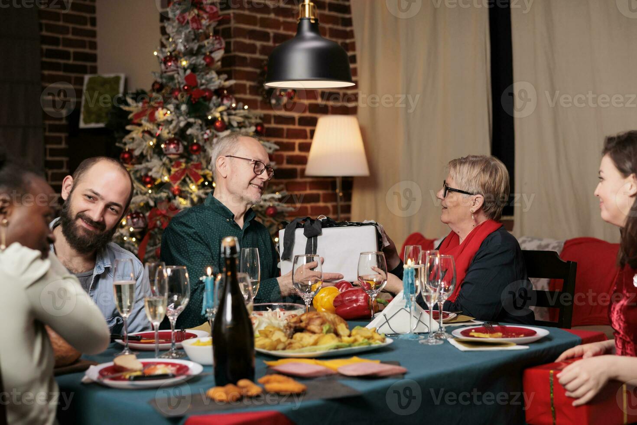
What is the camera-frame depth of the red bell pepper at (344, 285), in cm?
234.2
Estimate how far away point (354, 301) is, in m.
2.188
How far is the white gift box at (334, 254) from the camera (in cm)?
265.8
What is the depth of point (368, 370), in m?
1.441
